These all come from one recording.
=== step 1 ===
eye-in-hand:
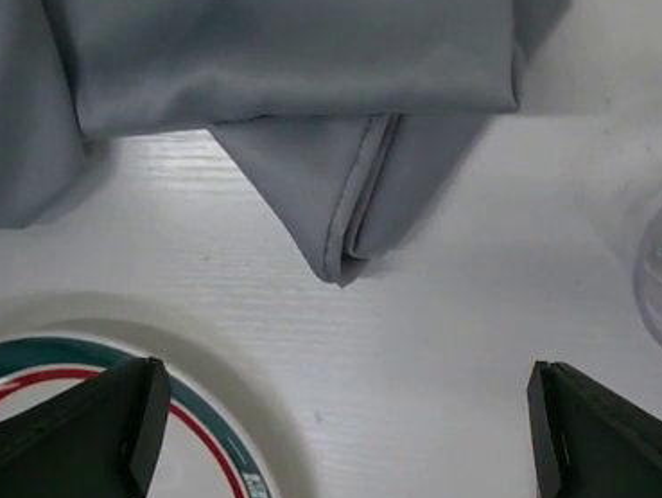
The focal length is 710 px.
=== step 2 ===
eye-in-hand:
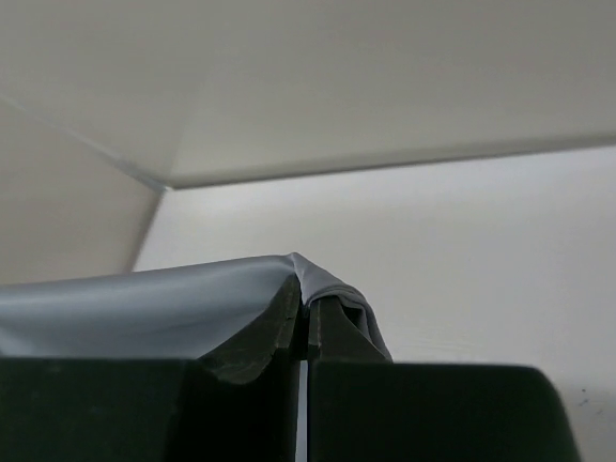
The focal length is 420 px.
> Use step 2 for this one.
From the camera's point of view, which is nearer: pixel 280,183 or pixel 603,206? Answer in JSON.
{"result": "pixel 603,206"}
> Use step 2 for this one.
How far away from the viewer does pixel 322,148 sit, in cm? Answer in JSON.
{"result_cm": 65.7}
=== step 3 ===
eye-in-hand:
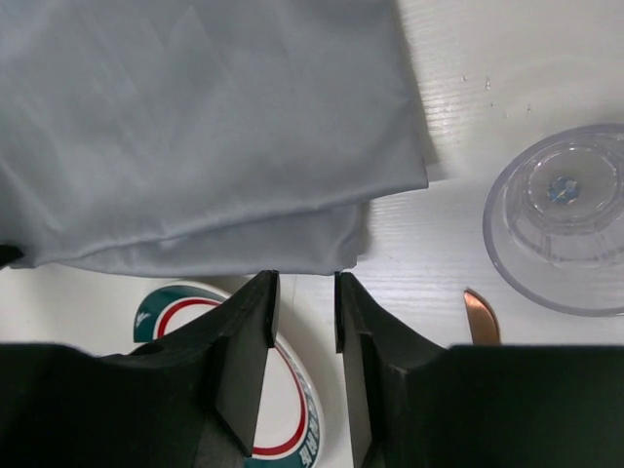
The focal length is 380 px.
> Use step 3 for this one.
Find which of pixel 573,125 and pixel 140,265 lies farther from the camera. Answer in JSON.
{"result": "pixel 140,265"}
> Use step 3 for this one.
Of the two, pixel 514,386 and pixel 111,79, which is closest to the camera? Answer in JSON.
{"result": "pixel 514,386"}
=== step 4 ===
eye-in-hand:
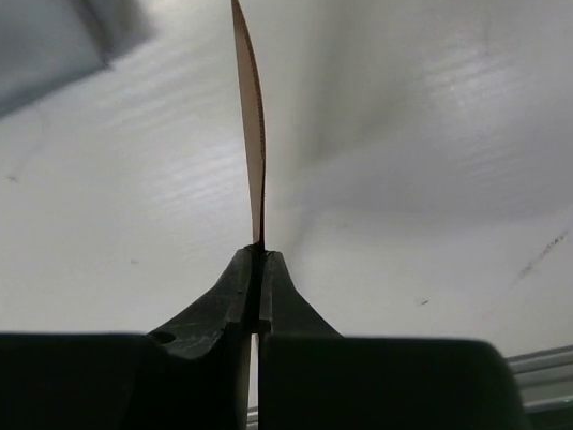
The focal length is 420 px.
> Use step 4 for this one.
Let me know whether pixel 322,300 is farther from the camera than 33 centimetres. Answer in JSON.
{"result": false}
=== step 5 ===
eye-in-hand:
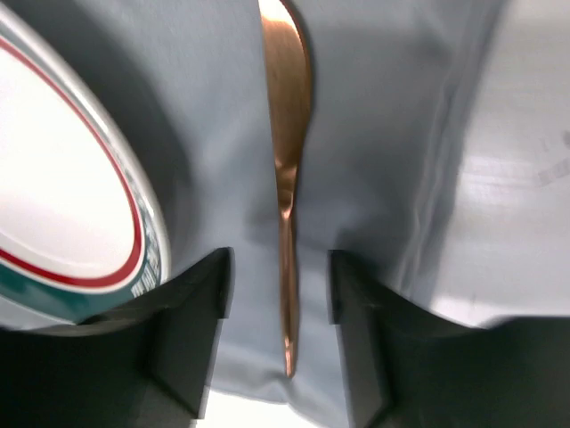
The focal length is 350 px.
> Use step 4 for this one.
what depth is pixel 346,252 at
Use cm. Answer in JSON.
{"result_cm": 18.9}
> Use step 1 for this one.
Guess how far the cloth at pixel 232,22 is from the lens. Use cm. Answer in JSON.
{"result_cm": 26.5}
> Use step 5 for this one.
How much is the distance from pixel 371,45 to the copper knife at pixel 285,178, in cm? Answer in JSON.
{"result_cm": 5.6}
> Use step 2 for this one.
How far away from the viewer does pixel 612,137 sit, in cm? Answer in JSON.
{"result_cm": 47.9}
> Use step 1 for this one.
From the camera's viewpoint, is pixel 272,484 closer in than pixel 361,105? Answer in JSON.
{"result": false}
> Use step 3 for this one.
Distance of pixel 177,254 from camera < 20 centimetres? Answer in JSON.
{"result": false}
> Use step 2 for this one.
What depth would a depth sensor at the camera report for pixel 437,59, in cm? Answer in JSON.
{"result_cm": 43.5}
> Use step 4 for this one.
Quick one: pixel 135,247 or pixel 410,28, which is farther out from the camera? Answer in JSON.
{"result": "pixel 135,247"}
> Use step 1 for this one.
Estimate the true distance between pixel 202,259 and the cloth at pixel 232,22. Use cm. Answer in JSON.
{"result_cm": 10.3}
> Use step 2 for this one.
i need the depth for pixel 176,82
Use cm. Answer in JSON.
{"result_cm": 58.3}
